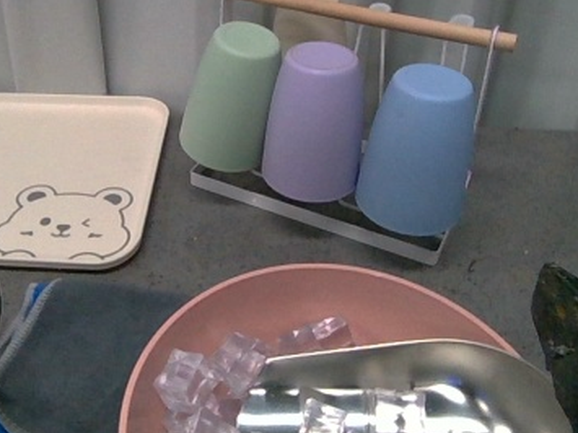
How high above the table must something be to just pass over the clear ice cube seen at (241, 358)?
Roughly 7.8 cm

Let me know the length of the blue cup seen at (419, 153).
Roughly 12.2 cm

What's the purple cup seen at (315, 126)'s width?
Roughly 7.0 cm

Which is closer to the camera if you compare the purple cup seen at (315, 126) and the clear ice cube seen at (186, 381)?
The clear ice cube

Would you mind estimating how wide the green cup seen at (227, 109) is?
Roughly 6.5 cm

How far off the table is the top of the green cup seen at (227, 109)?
Roughly 14.6 cm

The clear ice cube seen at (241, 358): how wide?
Roughly 2.5 cm

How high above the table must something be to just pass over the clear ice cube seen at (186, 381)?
Roughly 7.5 cm

